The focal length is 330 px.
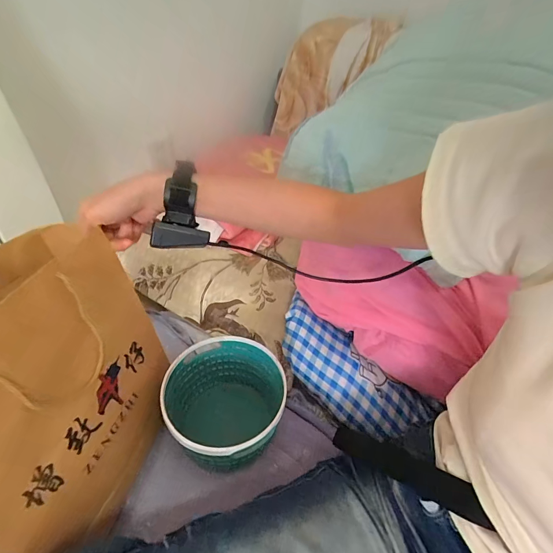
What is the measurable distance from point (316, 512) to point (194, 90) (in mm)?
1178

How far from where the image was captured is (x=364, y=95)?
1.607ft

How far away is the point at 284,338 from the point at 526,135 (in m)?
0.479

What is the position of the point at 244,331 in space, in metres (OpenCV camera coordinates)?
(-0.059, 0.104, 0.610)

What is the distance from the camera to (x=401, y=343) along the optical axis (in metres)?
0.476

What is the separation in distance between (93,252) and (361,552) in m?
0.442

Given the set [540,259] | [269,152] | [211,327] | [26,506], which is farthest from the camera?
[269,152]

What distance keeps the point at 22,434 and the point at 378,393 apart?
0.463 metres

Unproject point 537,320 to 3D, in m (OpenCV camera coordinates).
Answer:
(0.150, 0.025, 0.187)

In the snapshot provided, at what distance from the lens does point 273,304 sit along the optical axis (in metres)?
0.630

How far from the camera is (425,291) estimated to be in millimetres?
436

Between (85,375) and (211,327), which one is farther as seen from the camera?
(211,327)

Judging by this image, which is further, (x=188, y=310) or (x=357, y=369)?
(x=188, y=310)

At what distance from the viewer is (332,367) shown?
1.794ft

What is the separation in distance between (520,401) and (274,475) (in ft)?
1.333

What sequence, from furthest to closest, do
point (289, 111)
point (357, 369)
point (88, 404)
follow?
point (289, 111) → point (357, 369) → point (88, 404)

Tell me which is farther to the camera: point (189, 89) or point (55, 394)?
point (189, 89)

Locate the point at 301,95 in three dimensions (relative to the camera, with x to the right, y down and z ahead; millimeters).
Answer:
(79, -565, 1017)

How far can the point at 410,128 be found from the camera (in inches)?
16.44

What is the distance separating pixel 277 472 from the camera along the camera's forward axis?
50.2 cm

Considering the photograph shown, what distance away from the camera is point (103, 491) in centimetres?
39.2

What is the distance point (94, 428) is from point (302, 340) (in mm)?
327

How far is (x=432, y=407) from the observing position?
0.531 meters
